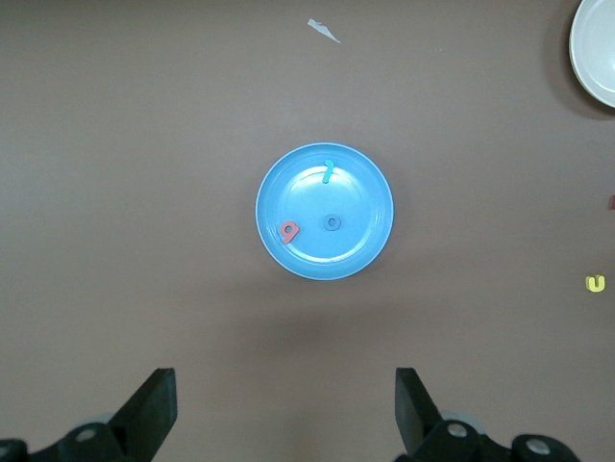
The 3D distance between pixel (200,180) and pixel (407,132) comes to 12.4 in.
The estimated distance from pixel (300,228) to pixel (403,159) is 7.2 in.
Pixel (280,417) is at a depth of 23.6 in.
Relative to the camera, pixel (555,387) sits at a depth of 23.0 in.
The depth at pixel (200,180) is 22.0 in.
Pixel (300,228) sits 21.9 in from the camera.
